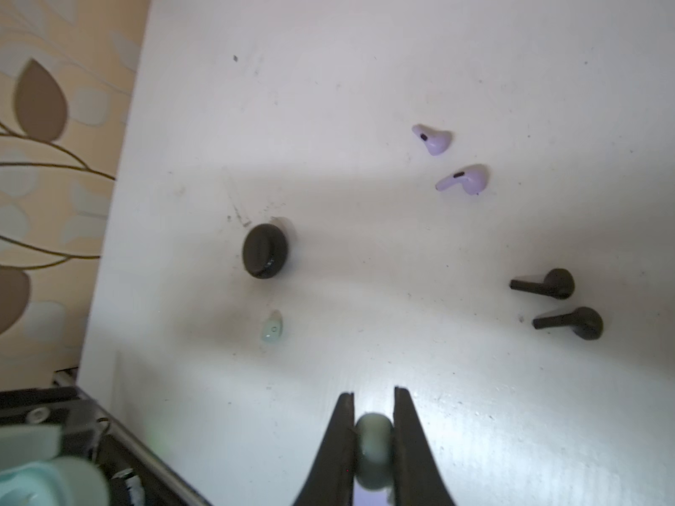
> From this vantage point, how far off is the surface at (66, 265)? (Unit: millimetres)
546 mm
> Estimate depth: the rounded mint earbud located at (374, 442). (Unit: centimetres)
8.4 cm
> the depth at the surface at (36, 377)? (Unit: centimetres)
53.7 cm
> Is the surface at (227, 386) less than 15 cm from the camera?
no
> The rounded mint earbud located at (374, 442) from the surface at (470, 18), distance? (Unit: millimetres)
263 mm
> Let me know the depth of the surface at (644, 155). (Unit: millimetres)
134 mm
